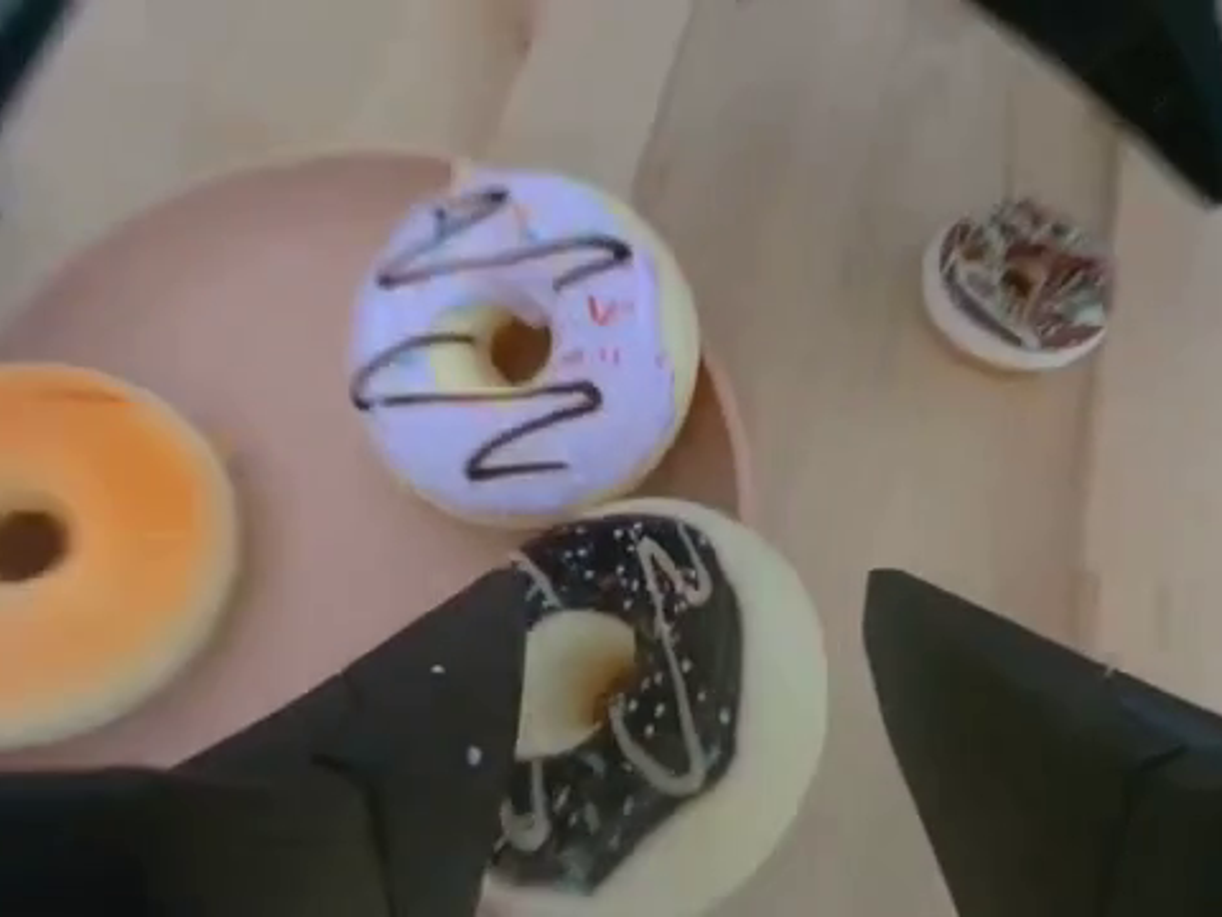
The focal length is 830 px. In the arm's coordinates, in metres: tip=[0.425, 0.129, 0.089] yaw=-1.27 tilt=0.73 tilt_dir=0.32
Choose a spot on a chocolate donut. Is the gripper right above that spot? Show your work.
Chocolate donut: at (625, 564)
Going straight down, the gripper lands at: (700, 636)
Error right in the image ≈ -0.012 m
Error up in the image ≈ 0.012 m
Image right, in the arm's axes = (cos(yaw), sin(yaw)) = (cos(-1.27), sin(-1.27)) = (0.296, -0.955)
Image up, in the arm's axes = (-sin(yaw), cos(yaw)) = (0.955, 0.296)
Move = error right × image right + error up × image up = -0.012 × (0.296, -0.955) + 0.012 × (0.955, 0.296) = (0.008, 0.015) m
New position = tip + move = (0.425, 0.129) + (0.008, 0.015) = (0.433, 0.144) m
Distance to move = √(0.008² + 0.015²) = 0.017 m
Lined up (within 0.02 m)? 0.017 < 0.02, so yes
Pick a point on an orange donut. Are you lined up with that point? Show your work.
Orange donut: at (31, 513)
Going straight down, the gripper lands at: (700, 636)
Error right in the image ≈ -0.140 m
Error up in the image ≈ 0.032 m
Image right, in the arm's axes = (cos(yaw), sin(yaw)) = (cos(-1.27), sin(-1.27)) = (0.296, -0.955)
Image up, in the arm's axes = (-sin(yaw), cos(yaw)) = (0.955, 0.296)
Move = error right × image right + error up × image up = -0.140 × (0.296, -0.955) + 0.032 × (0.955, 0.296) = (-0.011, 0.143) m
New position = tip + move = (0.425, 0.129) + (-0.011, 0.143) = (0.414, 0.272) m
Distance to move = √((-0.011)² + 0.143²) = 0.143 m
Lined up (within 0.02 m)? 0.143 ≥ 0.02, so no
